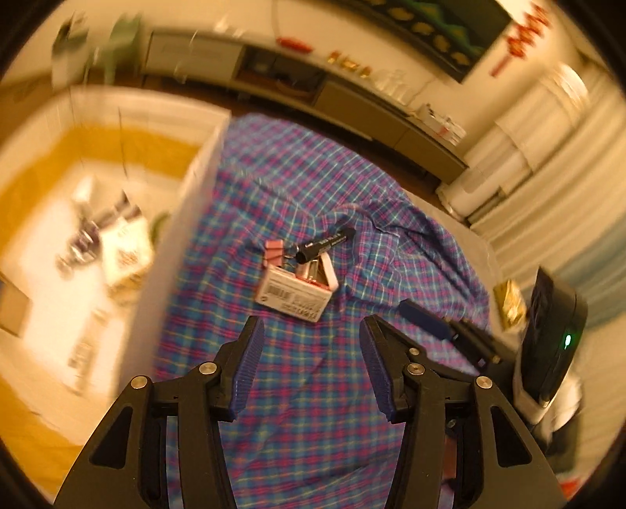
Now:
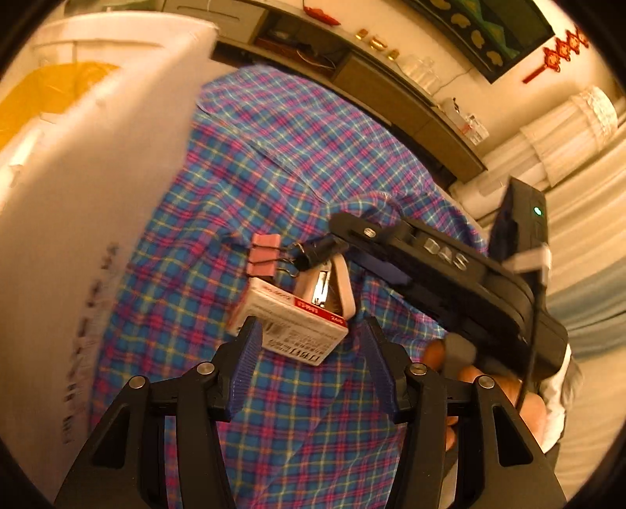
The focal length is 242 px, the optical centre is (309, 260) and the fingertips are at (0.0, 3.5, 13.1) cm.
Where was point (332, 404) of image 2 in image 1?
[330, 352]
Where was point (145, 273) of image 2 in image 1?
[200, 269]
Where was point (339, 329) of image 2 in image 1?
[326, 292]
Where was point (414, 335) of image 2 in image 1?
[389, 305]
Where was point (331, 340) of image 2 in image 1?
[322, 300]
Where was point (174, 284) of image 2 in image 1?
[219, 273]
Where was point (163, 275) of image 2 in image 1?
[213, 268]
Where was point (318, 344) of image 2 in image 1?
[314, 304]
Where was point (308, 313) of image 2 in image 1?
[306, 284]
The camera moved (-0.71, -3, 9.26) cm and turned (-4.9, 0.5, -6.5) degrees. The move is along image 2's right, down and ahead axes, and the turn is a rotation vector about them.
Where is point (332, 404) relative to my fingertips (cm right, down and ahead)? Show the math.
Same point in image 1: (330, 352)
Lens distortion: too large to triangulate
Depth by eye ≈ 16.0 cm
Right of the camera ≈ 1.8 cm
Down from the camera ≈ 11.0 cm
Offset = (right, down, depth) - fingertips = (1.8, 11.0, 16.0) - (0.0, 3.5, 13.1) = (1.8, 7.5, 2.9) cm
Would the fingertips close on that exact spot? no
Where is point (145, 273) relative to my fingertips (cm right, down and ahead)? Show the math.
Same point in image 1: (200, 269)
Lens distortion: too large to triangulate
Depth by eye ≈ 12.4 cm
Right of the camera ≈ -10.1 cm
Down from the camera ≈ 0.8 cm
Offset = (right, down, depth) - fingertips = (-10.1, 0.8, 12.4) - (0.0, 3.5, 13.1) = (-10.1, -2.7, -0.7) cm
Would the fingertips close on that exact spot? no
